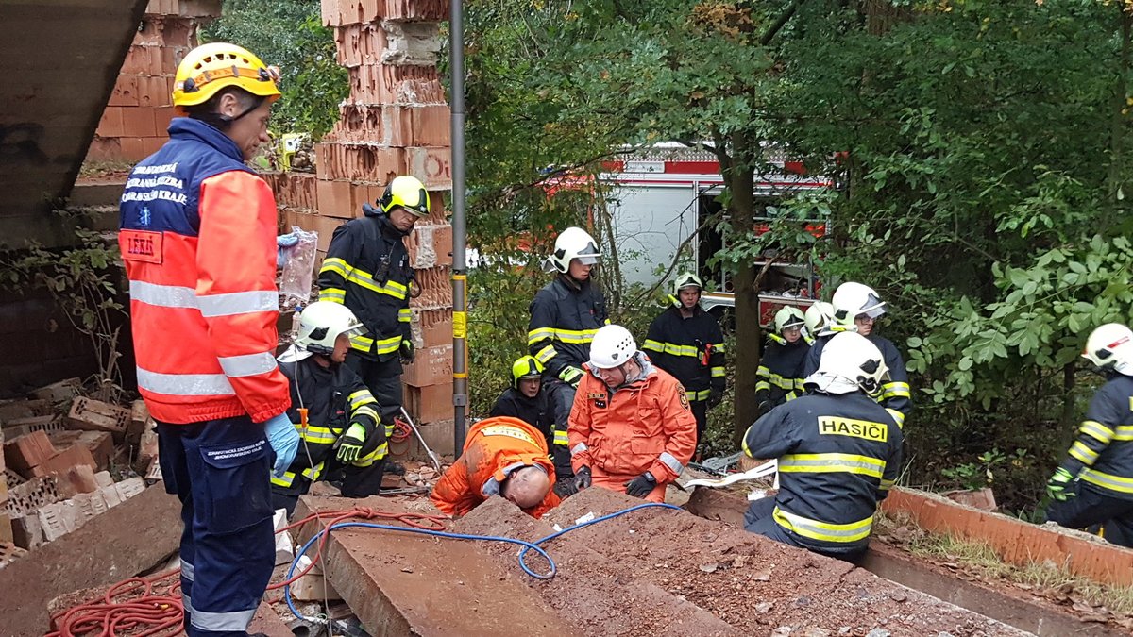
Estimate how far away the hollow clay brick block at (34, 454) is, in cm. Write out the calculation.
Edge pixels: (4, 453), (56, 453)
True span ≈ 33.2 cm
Span in the image = 56 - 4 = 52 px
Focal length ≈ 940 px
Distance from the camera = focal length · true span / span in the image = 940 · 33.2 / 52 = 600.2 cm
